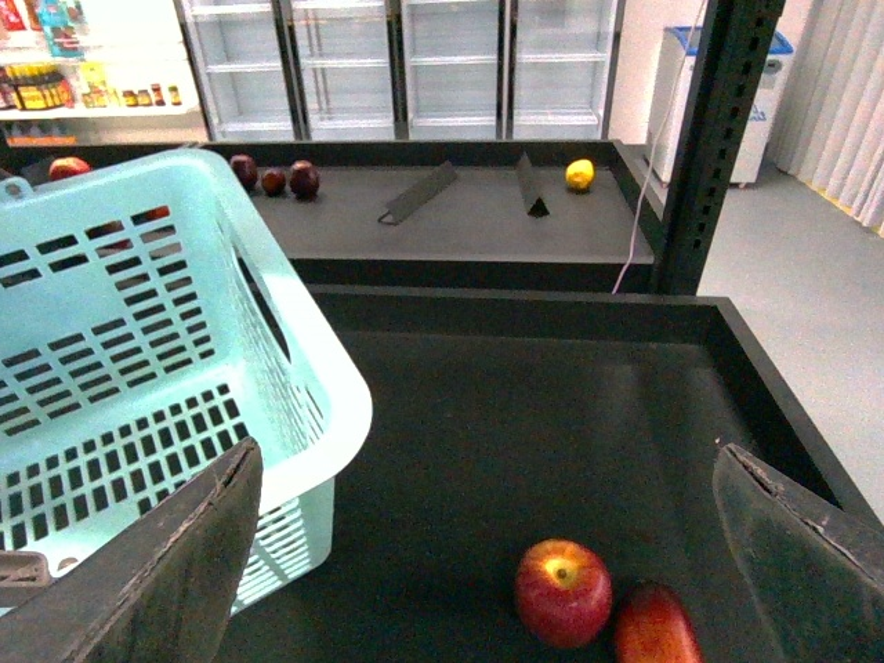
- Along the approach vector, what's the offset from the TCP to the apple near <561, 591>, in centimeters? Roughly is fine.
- 21 cm
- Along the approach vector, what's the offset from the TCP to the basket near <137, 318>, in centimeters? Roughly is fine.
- 30 cm
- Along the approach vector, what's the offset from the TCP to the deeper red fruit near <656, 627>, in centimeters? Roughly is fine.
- 18 cm
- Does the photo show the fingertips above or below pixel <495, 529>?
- Above
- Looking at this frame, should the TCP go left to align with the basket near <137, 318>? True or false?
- True
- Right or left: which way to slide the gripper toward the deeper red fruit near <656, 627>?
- Right
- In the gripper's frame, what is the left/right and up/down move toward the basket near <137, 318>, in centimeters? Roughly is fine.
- Left: 24 cm; down: 13 cm
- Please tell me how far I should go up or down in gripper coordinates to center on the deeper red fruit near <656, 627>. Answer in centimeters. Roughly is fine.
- Down: 34 cm
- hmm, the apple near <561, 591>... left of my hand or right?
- Right
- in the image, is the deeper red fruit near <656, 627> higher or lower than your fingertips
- Lower
